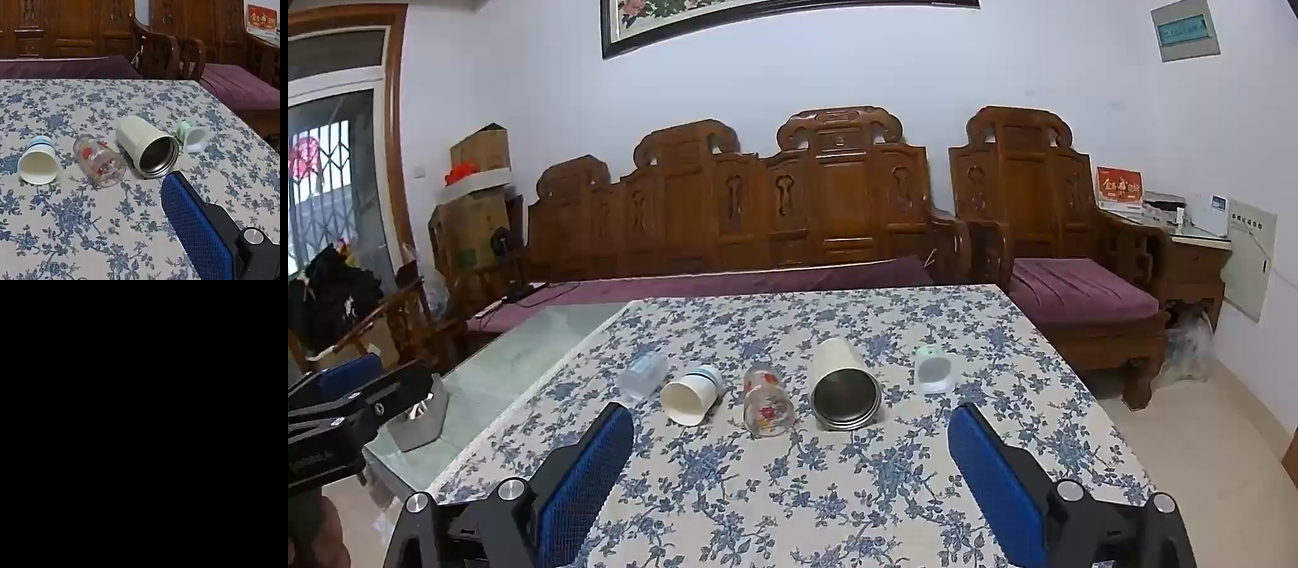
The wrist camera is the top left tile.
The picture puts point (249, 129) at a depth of eighty-three centimetres.
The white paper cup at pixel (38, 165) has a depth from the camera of forty-nine centimetres.
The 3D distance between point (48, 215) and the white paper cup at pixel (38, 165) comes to ten centimetres.
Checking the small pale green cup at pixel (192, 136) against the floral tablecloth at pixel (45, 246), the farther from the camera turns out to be the small pale green cup.
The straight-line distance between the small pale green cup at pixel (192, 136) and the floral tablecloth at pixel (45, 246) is forty-two centimetres.
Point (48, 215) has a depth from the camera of forty-four centimetres.
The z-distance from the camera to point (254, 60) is one hundred seventy-six centimetres.
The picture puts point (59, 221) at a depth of forty-four centimetres.
